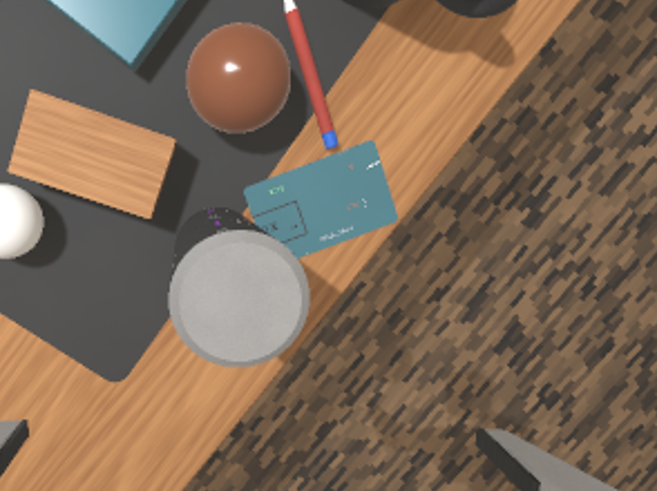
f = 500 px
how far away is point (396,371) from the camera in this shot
120.1 centimeters
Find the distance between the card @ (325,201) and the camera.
32.1 centimeters
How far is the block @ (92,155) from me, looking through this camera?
24.6 centimeters
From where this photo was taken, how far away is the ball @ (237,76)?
24.2 centimeters
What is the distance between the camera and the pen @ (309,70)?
30.0 centimeters
